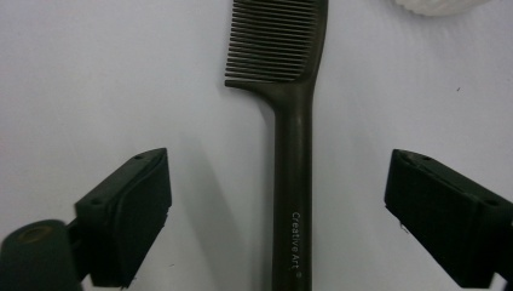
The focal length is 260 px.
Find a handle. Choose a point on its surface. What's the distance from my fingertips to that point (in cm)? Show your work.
Where the fingertips would meet: at (276, 160), depth ~ 11.2 cm
Handle: at (293, 143), depth ~ 12.5 cm
Ahead = object depth - fingertip depth = 12.5 - 11.2 = 1.3 cm
Right of the fingertips ~ 0.9 cm
Down from the fingertips ~ -0.7 cm
Straight-line distance = sqrt(ahead**2 + right**2 + down**2) = sqrt(1.3**2 + 0.9**2 + (-0.7)**2) = 1.7 cm
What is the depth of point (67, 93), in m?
0.119
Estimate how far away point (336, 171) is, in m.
0.145
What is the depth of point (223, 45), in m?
0.135
